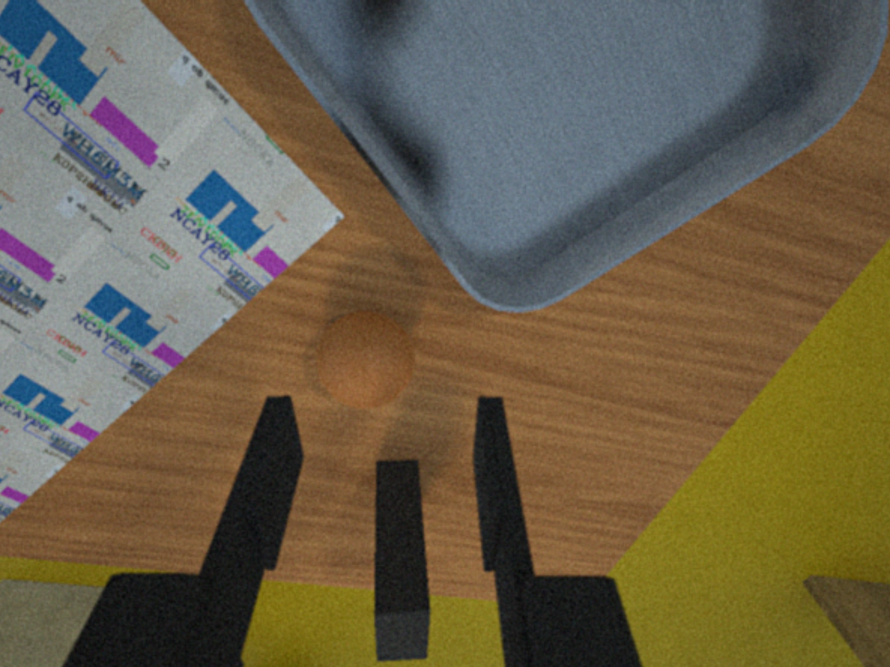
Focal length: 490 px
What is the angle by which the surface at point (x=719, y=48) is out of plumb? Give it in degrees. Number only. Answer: 90
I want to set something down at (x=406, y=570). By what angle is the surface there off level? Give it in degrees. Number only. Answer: 90
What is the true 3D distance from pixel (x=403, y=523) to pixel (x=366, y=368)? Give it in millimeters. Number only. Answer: 89
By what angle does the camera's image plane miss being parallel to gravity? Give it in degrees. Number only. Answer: 57
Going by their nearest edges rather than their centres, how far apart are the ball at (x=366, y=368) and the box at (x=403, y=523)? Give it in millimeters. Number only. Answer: 59
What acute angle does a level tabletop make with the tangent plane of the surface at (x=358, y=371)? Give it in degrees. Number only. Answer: 23
